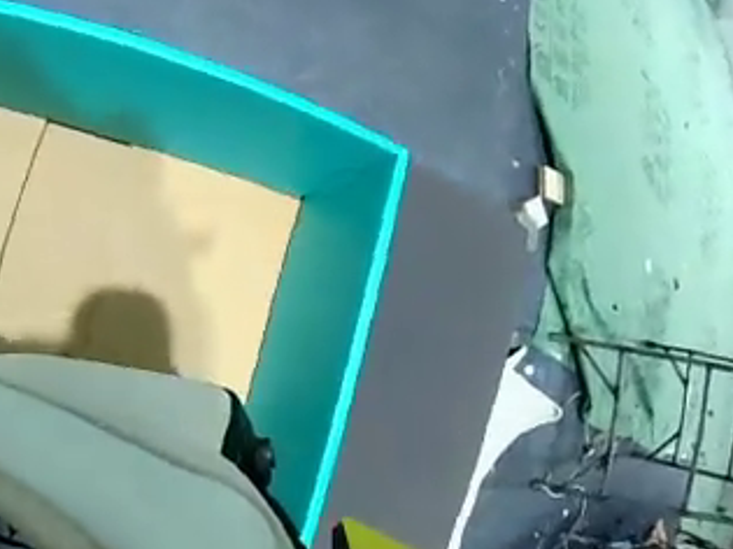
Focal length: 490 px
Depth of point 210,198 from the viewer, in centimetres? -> Depth: 35.8 cm.
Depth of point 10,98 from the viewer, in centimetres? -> Depth: 26.3 cm.
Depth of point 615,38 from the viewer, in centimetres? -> Depth: 221.6 cm.
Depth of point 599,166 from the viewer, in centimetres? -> Depth: 194.0 cm.
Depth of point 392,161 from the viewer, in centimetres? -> Depth: 28.9 cm.
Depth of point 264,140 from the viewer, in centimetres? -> Depth: 30.0 cm.
